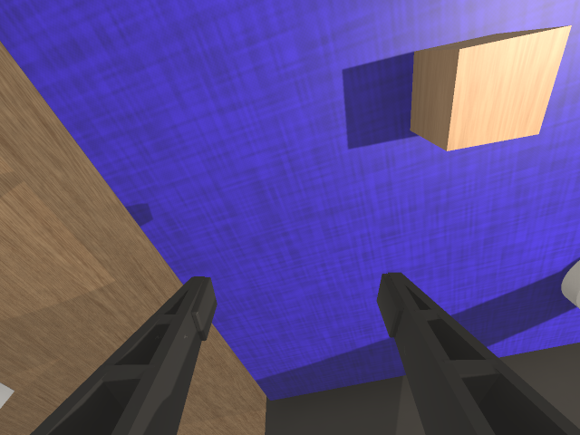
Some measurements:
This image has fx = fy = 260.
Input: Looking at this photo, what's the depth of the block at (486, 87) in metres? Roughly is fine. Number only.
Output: 0.13
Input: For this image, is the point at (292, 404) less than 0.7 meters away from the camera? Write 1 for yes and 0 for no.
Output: 1
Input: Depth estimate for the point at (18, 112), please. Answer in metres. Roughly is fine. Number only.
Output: 0.92
